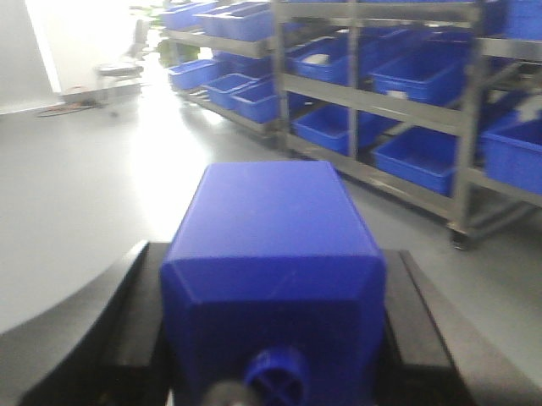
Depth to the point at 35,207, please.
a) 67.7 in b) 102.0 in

b)

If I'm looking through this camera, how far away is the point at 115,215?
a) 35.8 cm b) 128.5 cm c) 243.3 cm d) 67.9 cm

c)

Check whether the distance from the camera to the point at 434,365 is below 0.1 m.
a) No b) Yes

b)

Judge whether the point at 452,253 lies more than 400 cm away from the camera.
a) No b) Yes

a)

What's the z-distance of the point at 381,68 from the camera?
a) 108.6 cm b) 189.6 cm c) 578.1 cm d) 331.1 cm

b)

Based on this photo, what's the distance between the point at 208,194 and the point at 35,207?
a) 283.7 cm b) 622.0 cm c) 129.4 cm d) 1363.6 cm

a)

